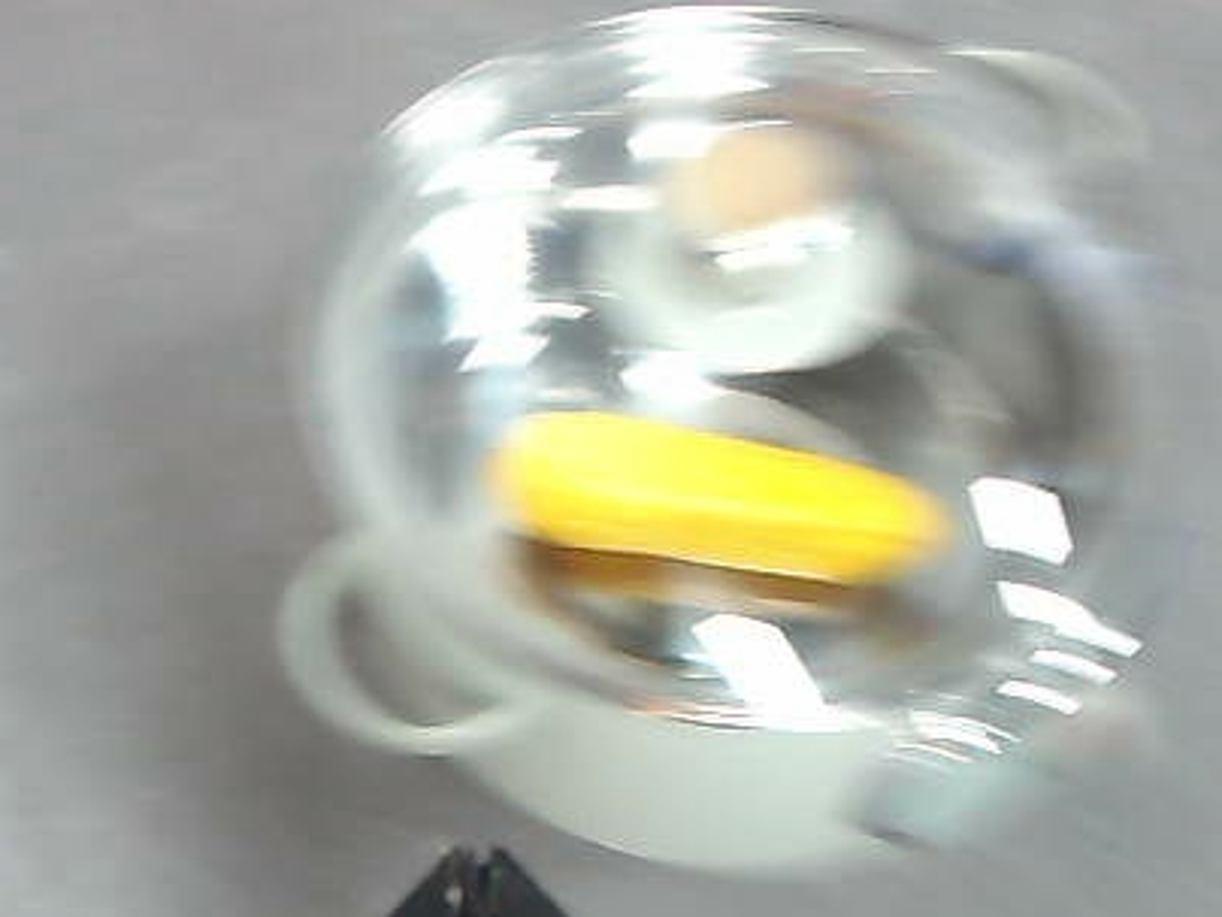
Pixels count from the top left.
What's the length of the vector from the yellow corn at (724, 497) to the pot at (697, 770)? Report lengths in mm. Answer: approximately 96 mm
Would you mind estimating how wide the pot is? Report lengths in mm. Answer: approximately 221 mm
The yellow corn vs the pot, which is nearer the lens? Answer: the pot
